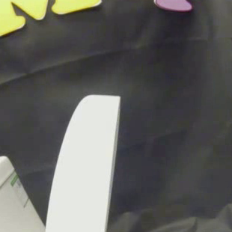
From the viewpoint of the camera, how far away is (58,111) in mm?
852

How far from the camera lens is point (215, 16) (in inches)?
31.00

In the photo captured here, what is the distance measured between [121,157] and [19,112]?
43.4cm

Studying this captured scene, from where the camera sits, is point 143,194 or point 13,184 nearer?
point 13,184

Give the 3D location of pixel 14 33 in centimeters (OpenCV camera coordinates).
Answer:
(-33.6, -35.9, 75.2)

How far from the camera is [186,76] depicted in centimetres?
86.8

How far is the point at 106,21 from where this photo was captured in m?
0.790

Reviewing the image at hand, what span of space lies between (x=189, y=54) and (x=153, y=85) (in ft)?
0.641

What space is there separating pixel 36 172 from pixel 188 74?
2.393 ft

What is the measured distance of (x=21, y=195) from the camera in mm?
452

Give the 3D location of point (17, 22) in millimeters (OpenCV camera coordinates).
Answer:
(-323, -401, 738)

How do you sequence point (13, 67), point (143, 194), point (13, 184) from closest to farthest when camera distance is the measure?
point (13, 184) < point (13, 67) < point (143, 194)

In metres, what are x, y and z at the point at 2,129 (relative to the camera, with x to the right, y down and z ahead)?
(-0.418, 0.037, 0.832)

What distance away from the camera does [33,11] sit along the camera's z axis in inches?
28.97

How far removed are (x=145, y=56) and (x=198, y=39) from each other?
223 mm

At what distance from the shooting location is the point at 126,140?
0.909 meters

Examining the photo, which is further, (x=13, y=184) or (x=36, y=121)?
(x=36, y=121)

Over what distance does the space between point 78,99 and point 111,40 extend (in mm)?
272

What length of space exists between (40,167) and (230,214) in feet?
2.906

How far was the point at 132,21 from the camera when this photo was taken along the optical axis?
0.800 m

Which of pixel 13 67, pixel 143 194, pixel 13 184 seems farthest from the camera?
pixel 143 194

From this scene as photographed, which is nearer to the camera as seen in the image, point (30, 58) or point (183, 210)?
point (30, 58)

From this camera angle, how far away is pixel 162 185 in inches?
37.97
